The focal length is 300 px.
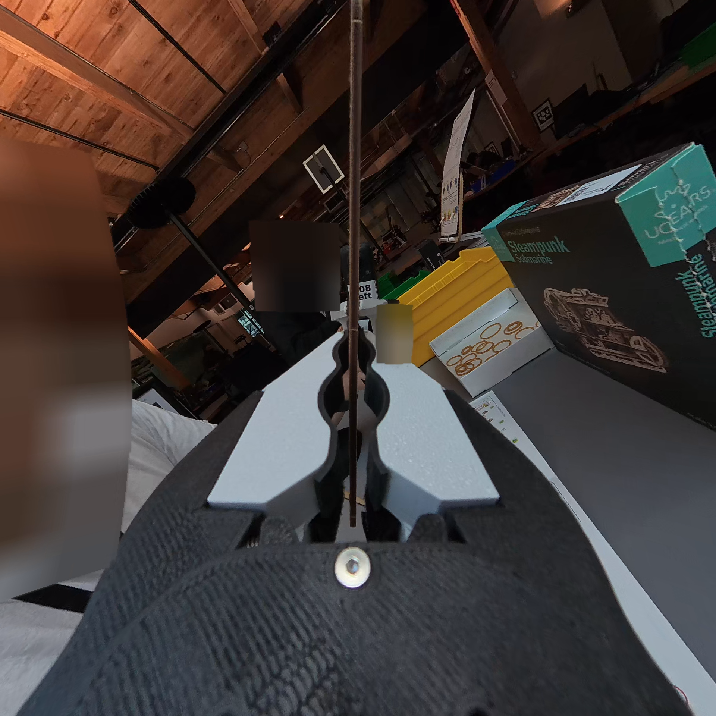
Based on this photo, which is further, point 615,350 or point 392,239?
point 392,239

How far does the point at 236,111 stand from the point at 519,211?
426.6 cm

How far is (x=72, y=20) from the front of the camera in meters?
2.098

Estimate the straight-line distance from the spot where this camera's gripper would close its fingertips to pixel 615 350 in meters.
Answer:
0.217

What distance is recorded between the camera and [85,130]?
9.179 feet

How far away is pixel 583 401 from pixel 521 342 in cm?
10.7

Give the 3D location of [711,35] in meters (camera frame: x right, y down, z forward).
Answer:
(1.530, -1.395, 1.300)

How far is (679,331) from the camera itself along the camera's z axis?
16.0 cm

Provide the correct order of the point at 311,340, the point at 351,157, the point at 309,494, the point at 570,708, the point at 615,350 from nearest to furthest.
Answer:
1. the point at 570,708
2. the point at 309,494
3. the point at 351,157
4. the point at 615,350
5. the point at 311,340

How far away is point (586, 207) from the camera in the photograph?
6.33 inches

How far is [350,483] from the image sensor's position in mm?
153

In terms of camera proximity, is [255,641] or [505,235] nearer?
[255,641]

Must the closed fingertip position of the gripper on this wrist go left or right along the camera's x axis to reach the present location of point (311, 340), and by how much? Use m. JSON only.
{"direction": "left", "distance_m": 0.181}

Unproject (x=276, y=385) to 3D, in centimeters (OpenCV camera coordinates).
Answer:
(-2.6, 0.9, 9.7)

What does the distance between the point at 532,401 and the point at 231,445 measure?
0.323 meters

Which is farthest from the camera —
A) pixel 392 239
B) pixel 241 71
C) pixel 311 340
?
pixel 392 239

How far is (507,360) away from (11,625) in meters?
0.511

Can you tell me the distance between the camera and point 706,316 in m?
0.147

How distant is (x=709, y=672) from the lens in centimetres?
12.6

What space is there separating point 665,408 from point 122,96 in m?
3.878

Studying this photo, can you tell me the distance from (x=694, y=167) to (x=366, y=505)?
0.345 meters

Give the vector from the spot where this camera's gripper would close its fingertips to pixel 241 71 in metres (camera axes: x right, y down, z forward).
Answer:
(-1.304, -3.208, 3.224)

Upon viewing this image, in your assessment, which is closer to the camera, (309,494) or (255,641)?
(255,641)

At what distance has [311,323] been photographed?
1.235 metres

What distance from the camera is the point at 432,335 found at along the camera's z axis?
55.7cm

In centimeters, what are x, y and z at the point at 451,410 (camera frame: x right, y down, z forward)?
(2.7, 1.5, 8.8)

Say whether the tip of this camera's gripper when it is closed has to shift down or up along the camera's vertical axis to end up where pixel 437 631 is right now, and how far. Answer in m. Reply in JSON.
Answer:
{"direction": "down", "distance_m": 0.053}
